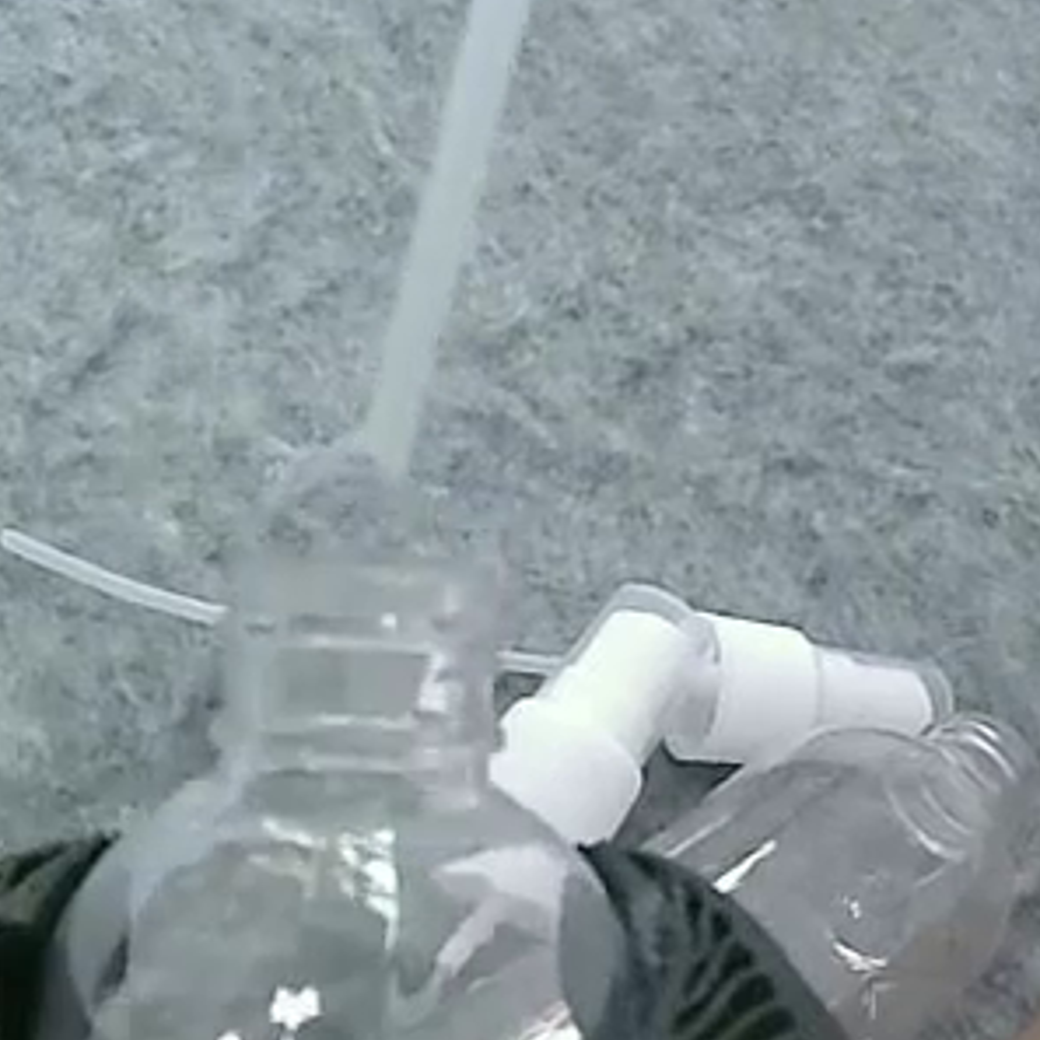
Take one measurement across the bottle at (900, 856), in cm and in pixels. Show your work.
Actual size ≈ 4.4 cm
Edges: (795, 757), (997, 946)
Apparent size = √((997 - 795)² + (946 - 757)²) = 277 px
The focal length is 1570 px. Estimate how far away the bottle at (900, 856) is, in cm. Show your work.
Depth = focal length · actual size / apparent size = 1570 · 4.4 / 277 = 24.9 cm
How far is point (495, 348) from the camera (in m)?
0.290
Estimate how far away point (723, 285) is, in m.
0.317
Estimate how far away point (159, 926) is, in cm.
11.2
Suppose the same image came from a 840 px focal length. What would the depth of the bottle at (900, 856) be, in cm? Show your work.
Depth = focal length · actual size / apparent size = 840 · 4.4 / 277 = 13.3 cm
